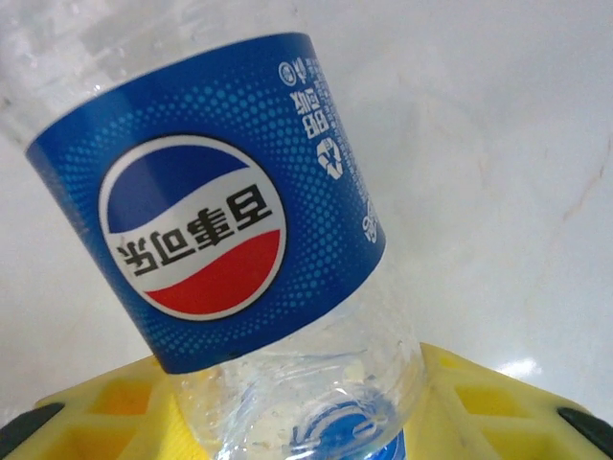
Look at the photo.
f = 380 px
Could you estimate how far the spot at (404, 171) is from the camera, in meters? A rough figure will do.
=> Along the camera's viewing axis, the spot at (404, 171) is 0.13 m out.
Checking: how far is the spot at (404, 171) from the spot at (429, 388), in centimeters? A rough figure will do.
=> The distance from the spot at (404, 171) to the spot at (429, 388) is 8 cm.
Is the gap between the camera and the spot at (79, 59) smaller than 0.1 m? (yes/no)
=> Yes.
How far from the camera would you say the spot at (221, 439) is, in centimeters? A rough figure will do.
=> The spot at (221, 439) has a depth from the camera of 7 cm.
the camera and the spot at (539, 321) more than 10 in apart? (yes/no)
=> No.
